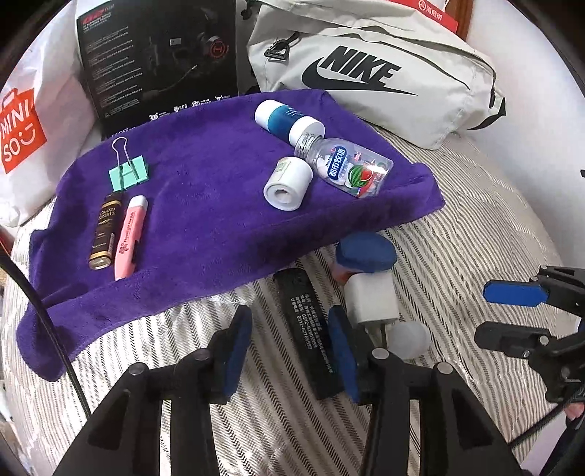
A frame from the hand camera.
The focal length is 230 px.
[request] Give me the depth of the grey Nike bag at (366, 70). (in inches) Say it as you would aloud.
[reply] Eight inches.
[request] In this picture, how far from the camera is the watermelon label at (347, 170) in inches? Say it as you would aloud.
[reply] Six inches.
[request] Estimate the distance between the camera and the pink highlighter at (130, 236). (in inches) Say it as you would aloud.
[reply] Five inches.
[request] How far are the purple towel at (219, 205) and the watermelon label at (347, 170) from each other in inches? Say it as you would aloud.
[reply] Four inches.
